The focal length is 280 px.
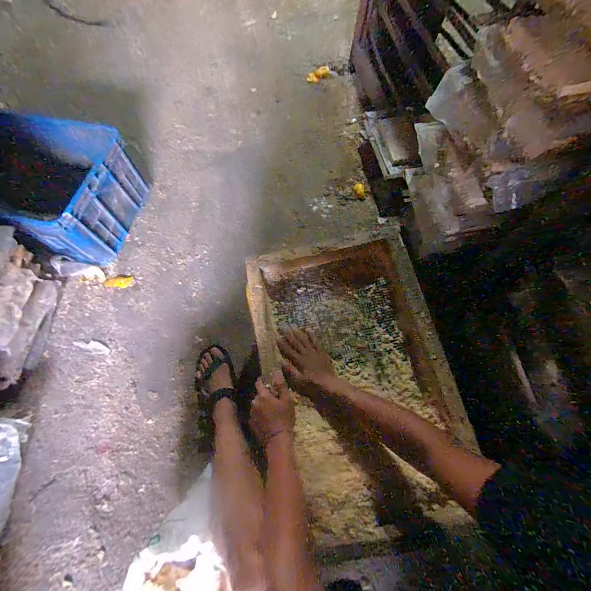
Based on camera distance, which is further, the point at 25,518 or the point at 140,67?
the point at 140,67

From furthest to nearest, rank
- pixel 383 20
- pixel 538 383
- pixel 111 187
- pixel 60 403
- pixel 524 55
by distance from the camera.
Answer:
pixel 383 20, pixel 111 187, pixel 60 403, pixel 524 55, pixel 538 383

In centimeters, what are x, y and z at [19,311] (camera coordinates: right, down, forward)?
(-78.3, 4.5, 78.8)

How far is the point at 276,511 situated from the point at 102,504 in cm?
53.5

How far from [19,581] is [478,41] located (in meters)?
1.602

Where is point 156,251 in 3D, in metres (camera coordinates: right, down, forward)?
(-0.515, -0.163, 1.028)

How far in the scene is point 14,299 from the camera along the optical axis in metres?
0.793

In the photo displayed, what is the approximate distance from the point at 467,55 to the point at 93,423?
133.5 cm

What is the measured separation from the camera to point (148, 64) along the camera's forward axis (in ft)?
4.710

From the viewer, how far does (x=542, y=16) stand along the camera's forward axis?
1.600 ft

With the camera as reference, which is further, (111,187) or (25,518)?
(111,187)

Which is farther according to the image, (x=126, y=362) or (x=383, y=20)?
(x=383, y=20)

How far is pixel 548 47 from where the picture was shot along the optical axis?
47.8cm

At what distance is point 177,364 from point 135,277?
356mm

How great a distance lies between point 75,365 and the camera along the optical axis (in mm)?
862

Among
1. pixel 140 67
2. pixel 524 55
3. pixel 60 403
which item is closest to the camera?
pixel 524 55

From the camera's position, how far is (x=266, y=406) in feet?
1.946

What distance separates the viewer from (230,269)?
98.6 centimetres

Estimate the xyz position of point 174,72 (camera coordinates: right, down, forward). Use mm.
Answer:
(-619, -1139, 1419)

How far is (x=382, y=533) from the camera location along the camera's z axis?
0.485 meters

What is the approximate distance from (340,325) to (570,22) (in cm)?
66.3

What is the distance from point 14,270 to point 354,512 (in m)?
1.058

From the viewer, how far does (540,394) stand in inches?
17.84
